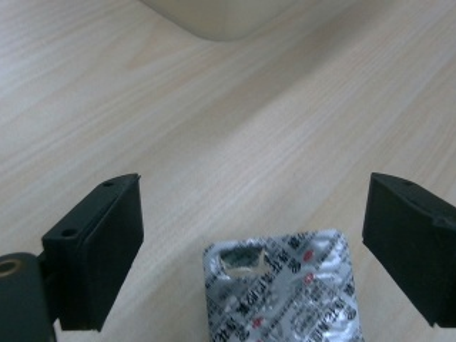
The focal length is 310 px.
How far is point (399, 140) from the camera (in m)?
0.173
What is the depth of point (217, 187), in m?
0.150
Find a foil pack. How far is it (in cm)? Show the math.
Location: (281, 289)
Edges: (205, 296), (353, 284)
Apparent size = √((353 - 205)² + (296 - 284)²) = 148 px
Physical size ≈ 5.6 cm
Distance from the camera = focal length × physical size / apparent size = 310 × 5.6 / 148 = 11.7 cm
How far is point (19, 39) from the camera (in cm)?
19.1
